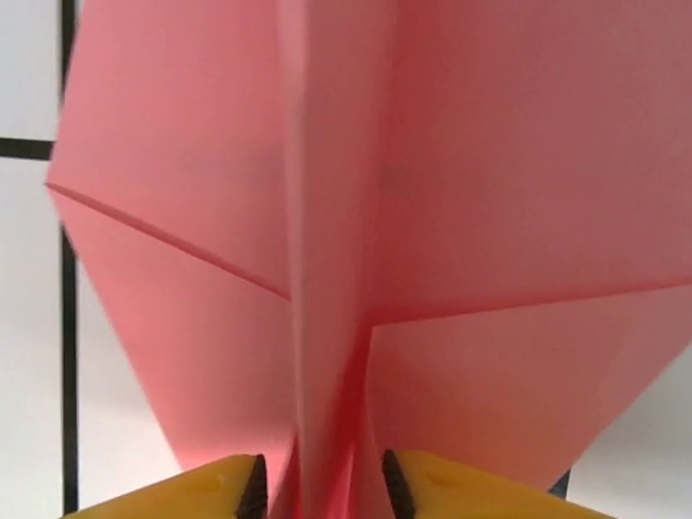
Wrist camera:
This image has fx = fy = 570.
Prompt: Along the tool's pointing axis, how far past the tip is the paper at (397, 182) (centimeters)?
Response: Looking down the gripper's axis, the fingertips are behind the paper at (397, 182) by 2.4 cm.

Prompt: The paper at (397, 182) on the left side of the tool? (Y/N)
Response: N

